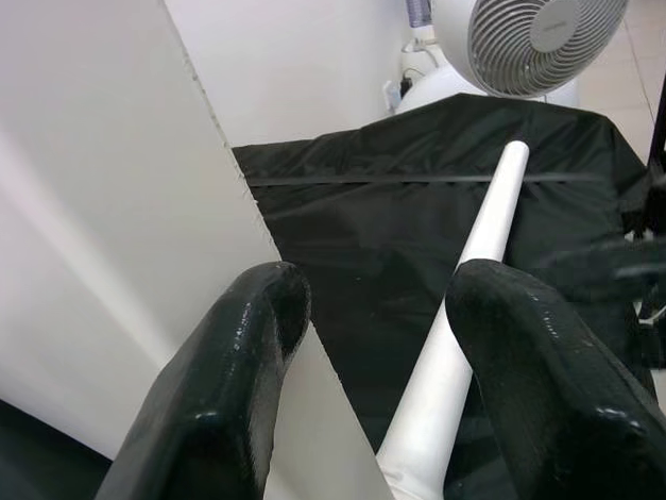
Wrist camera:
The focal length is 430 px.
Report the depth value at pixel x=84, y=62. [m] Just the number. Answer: 0.068
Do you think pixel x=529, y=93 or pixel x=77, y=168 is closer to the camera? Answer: pixel x=77, y=168
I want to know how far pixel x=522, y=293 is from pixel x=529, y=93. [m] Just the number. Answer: 0.798
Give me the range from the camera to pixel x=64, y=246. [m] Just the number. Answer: 0.069
